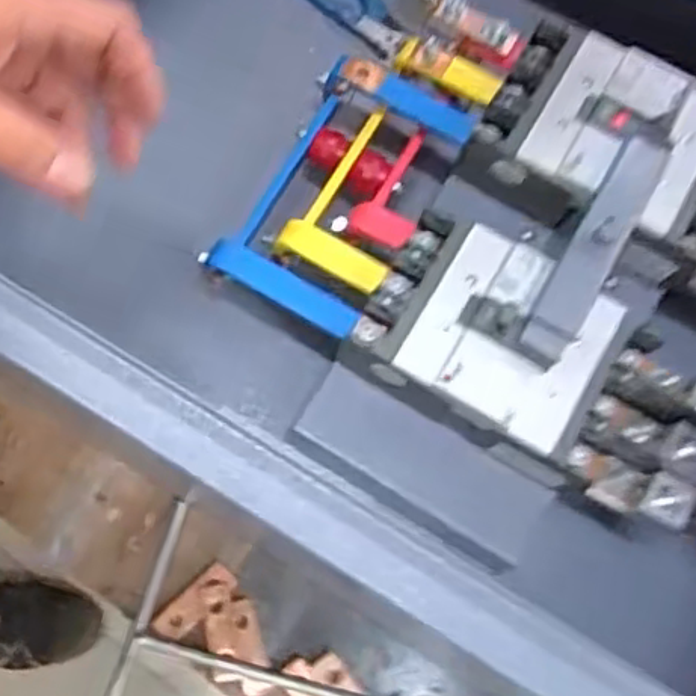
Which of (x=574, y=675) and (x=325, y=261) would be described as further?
(x=325, y=261)

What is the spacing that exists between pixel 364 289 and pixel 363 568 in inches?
7.22

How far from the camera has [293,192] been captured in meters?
0.648

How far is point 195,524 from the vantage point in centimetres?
58.2

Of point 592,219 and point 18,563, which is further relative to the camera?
point 18,563

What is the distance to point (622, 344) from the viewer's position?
1.771 ft

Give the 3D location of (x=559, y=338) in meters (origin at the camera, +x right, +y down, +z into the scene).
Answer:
(0.116, -0.005, 0.511)

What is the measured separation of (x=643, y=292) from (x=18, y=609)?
853 mm

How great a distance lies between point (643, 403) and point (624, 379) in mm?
24

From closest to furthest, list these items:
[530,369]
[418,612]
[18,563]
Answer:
[418,612]
[530,369]
[18,563]

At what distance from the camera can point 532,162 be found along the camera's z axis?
0.563m

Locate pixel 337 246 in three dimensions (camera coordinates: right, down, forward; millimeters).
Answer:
(-8, -63, 556)

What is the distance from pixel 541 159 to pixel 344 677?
13.64 inches

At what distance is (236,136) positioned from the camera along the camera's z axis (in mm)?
689

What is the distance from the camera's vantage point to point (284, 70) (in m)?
0.694

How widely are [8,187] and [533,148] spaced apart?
0.378 m

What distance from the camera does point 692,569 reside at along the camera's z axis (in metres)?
0.614

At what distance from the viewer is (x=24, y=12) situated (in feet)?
1.013

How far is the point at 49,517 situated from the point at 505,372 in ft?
0.995

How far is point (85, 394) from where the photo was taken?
442 millimetres

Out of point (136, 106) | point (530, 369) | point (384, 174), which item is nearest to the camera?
point (136, 106)

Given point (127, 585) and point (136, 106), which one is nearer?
point (136, 106)

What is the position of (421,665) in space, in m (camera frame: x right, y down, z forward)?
(0.047, 0.205, 0.573)
